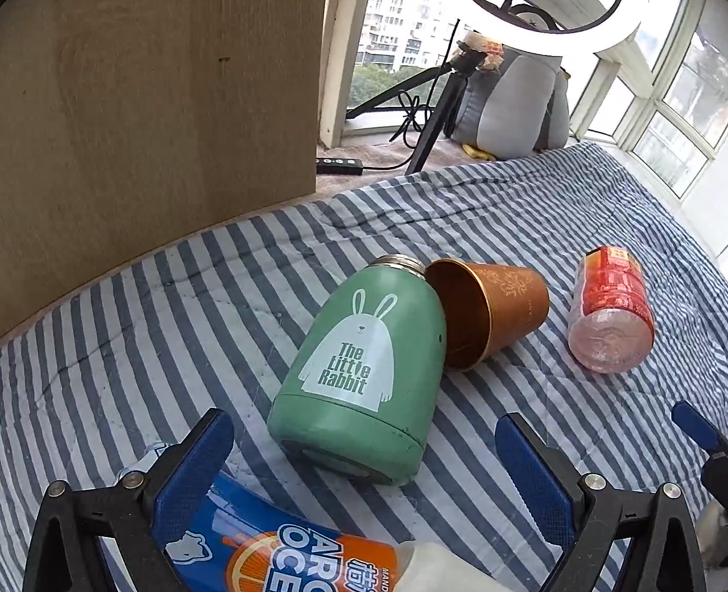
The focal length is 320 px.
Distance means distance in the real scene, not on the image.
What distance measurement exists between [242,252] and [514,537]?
0.290 m

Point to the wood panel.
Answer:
(130,94)

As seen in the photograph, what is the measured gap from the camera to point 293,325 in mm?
214

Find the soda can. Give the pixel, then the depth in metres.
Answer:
[281, 561], 0.088 metres

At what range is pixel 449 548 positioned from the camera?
0.144 meters

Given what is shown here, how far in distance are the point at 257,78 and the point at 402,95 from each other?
22.7cm

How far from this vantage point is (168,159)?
0.204 metres

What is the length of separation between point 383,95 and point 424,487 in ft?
1.402

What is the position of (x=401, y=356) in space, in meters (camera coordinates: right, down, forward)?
(0.017, 0.027, 0.143)

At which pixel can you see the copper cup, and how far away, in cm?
[488,311], 16.6 cm

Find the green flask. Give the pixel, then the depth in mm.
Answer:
(364,362), 136 mm

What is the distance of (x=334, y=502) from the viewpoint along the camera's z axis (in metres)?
0.153

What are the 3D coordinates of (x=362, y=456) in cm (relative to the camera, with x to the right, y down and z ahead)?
(-0.1, 6.3, 11.5)

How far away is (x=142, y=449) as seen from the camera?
0.470ft

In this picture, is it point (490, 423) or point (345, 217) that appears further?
point (345, 217)

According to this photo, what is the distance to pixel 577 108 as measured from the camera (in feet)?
2.390

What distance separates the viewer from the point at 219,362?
0.614 feet

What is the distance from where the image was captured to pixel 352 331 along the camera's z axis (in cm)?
14.6

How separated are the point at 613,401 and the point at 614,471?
0.071 meters

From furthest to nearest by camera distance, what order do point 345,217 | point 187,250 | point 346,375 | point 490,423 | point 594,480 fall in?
point 345,217
point 187,250
point 490,423
point 346,375
point 594,480

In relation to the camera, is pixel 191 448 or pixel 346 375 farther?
pixel 346 375
